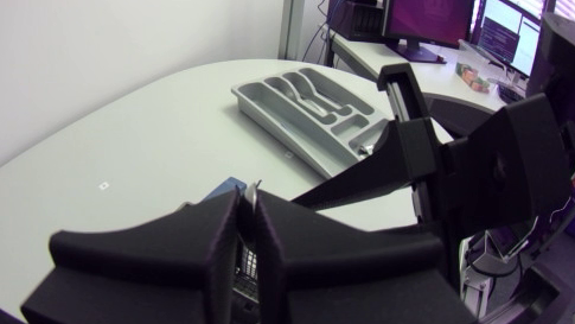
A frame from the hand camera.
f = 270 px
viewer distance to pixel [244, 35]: 40 inches.
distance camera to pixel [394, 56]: 47 inches.
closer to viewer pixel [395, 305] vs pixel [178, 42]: Pixel [395, 305].
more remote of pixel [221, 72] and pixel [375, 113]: Pixel [221, 72].
